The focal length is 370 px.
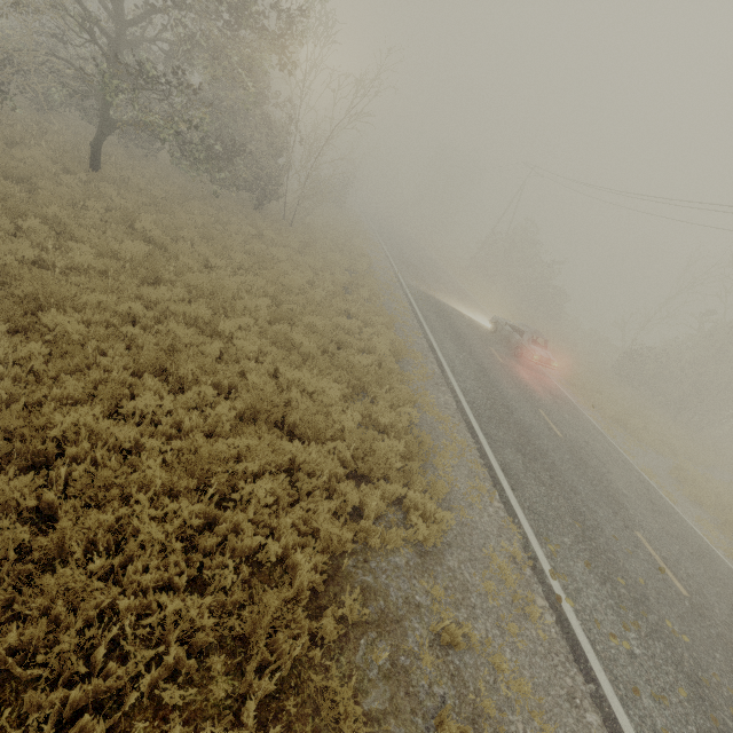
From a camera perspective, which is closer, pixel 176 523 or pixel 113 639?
pixel 113 639

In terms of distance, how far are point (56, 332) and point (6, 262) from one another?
1.92 metres

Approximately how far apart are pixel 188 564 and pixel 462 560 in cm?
423

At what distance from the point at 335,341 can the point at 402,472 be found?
4815 mm

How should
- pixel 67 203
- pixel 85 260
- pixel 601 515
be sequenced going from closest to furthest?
pixel 85 260, pixel 601 515, pixel 67 203

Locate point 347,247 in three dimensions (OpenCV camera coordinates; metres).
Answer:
(-1.16, -7.28, 22.52)

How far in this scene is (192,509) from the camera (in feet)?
14.6

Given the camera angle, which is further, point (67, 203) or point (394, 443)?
point (67, 203)

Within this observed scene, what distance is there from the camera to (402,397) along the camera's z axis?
9023 mm

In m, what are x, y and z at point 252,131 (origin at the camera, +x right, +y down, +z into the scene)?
(-5.67, -11.71, 18.23)

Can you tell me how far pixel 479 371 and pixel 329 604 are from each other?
1074cm

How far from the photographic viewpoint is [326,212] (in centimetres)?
3147

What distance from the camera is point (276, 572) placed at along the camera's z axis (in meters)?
4.76

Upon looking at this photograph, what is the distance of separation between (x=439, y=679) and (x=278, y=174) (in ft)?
74.8

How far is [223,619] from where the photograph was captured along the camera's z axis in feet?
12.8

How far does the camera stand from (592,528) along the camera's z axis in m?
8.22

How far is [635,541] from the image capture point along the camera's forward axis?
8508 mm

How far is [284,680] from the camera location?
13.0 ft

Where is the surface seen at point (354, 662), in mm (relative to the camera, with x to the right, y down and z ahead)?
(-141, 3474, 4301)

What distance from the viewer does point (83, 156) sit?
15227 millimetres

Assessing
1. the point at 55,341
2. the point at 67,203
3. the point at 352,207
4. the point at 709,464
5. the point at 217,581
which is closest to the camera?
the point at 217,581

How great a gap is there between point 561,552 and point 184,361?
8081 mm

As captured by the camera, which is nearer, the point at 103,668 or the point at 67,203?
the point at 103,668
